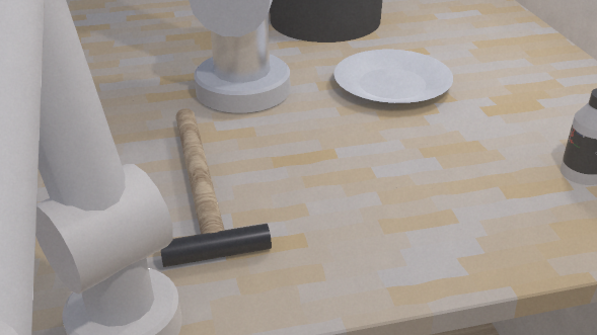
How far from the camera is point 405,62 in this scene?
40.93 inches

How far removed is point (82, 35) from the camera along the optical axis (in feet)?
3.79

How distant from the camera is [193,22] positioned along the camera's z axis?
119.9 cm

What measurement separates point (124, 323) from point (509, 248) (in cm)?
39.1

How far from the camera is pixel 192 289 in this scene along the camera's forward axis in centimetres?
65.2

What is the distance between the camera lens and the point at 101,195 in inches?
20.00

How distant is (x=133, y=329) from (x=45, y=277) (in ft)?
0.51

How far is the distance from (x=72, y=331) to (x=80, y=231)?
117 millimetres

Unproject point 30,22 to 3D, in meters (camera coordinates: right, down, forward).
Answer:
(-0.153, -0.083, 0.394)

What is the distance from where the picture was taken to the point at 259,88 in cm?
92.0

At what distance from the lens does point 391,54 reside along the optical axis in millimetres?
1052

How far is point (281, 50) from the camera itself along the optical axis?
43.45 inches

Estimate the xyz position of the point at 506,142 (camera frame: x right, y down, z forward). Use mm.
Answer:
(266, -32, 868)

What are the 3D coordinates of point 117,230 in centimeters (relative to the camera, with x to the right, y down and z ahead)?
(-13.7, 4.8, 51.2)

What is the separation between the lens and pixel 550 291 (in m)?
0.65
